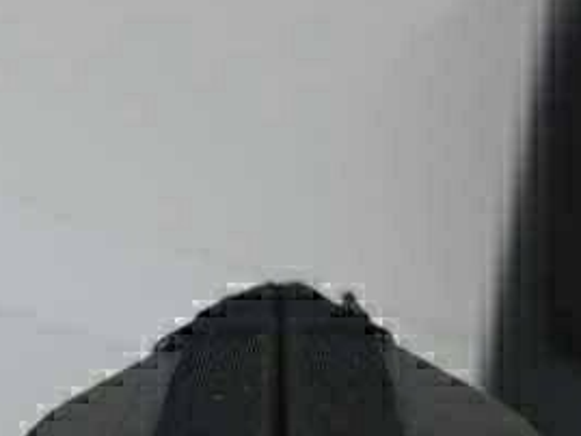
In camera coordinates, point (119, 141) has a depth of 40.4 in.
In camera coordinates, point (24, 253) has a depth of 43.1 in.
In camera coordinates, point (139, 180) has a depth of 40.5 in.
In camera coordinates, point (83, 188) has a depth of 41.4 in.
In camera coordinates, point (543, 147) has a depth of 28.7 in.
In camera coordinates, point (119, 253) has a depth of 41.5 in.
